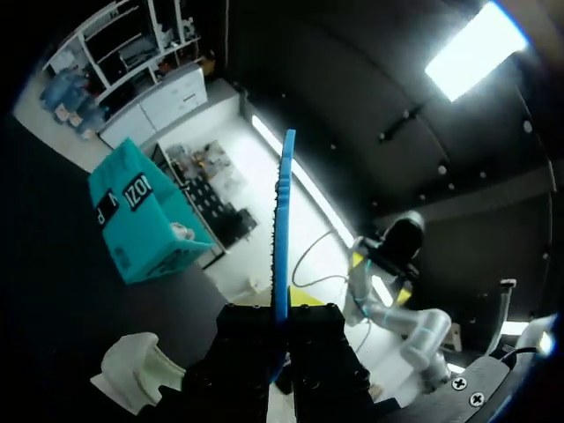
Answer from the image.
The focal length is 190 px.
### Which is closest to the camera between point (193,126) and point (357,311)?
point (357,311)

### Taking depth into account, what's the distance between point (218,262) and point (357,311) in metres? Number only.
2.73

### From where this photo was taken, how far away is point (334,168) in metres? Number only.
3.31

### I'm trying to tell which is farther from the camera, point (269,107) or point (171,98).
point (269,107)

### What distance separates point (218,262) from the camera in metres? Number only.
2.95

### How far from the camera would you say point (337,196) is in metres? Number only.
3.25

### Point (193,126) and point (269,107): distance in metres? Number only.
1.51

